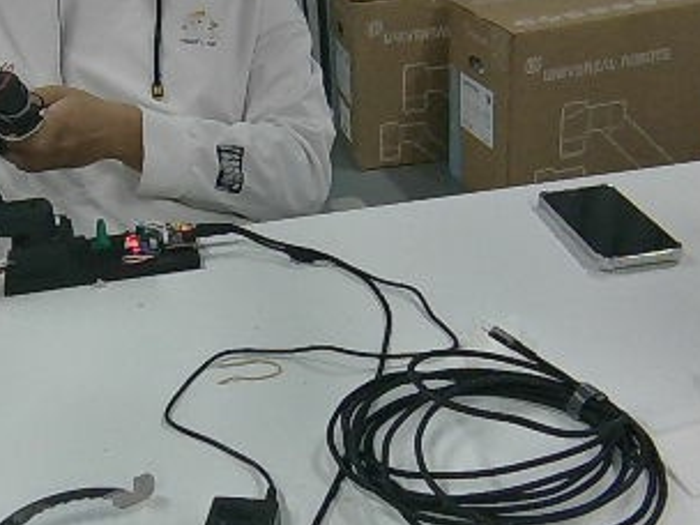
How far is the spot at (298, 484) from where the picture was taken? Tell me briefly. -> Maybe 757 millimeters.
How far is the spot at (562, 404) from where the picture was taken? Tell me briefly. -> Maybe 820 millimeters.
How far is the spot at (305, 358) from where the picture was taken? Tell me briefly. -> Maybe 907 millimeters.
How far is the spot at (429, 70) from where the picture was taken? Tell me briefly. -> Maybe 3035 millimeters.
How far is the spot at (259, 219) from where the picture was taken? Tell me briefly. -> Maybe 1341 millimeters.
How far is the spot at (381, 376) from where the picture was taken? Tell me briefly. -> Maybe 874 millimeters.
